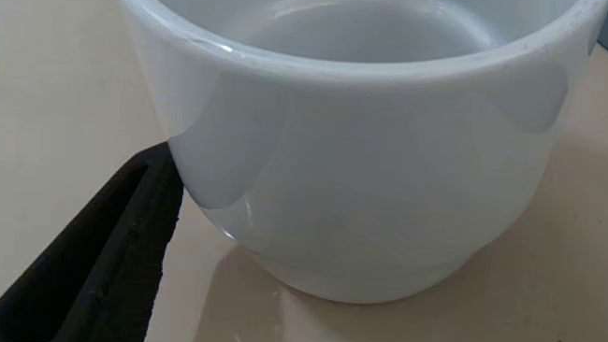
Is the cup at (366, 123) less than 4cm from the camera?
no
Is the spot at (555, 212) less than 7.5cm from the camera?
no
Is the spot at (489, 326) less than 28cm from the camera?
yes
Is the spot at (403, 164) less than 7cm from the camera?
no
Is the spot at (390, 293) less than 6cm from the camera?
no
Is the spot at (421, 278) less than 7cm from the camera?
no
